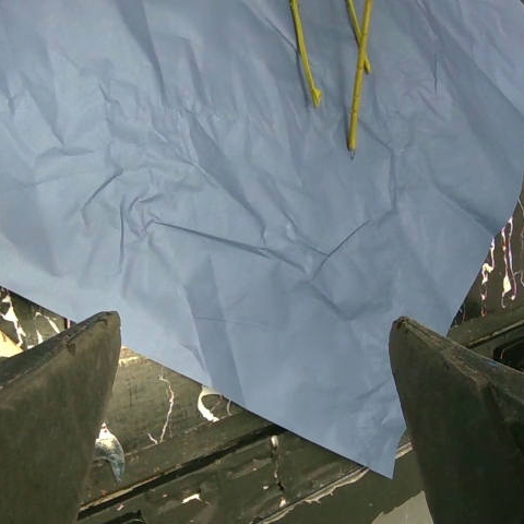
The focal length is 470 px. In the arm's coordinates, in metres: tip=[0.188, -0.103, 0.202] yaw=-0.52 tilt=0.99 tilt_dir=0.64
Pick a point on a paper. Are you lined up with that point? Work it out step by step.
Paper: pixel (90, 142)
Going straight down, the gripper lands at: (108, 293)
Error right in the image ≈ -0.012 m
Error up in the image ≈ 0.097 m
Image right, in the arm's axes = (cos(yaw), sin(yaw)) = (cos(-0.52), sin(-0.52)) = (0.868, -0.497)
Image up, in the arm's axes = (-sin(yaw), cos(yaw)) = (0.497, 0.868)
Move = error right * image right + error up * image up = -0.012 * (0.868, -0.497) + 0.097 * (0.497, 0.868) = (0.038, 0.090) m
Goal = tip + move = (0.188, -0.103) + (0.038, 0.090) = (0.226, -0.013) m
Distance to move = sqrt(0.038^2 + 0.090^2) = 0.098 m
Lined up (within 0.02 m)? 0.098 >= 0.02, so no
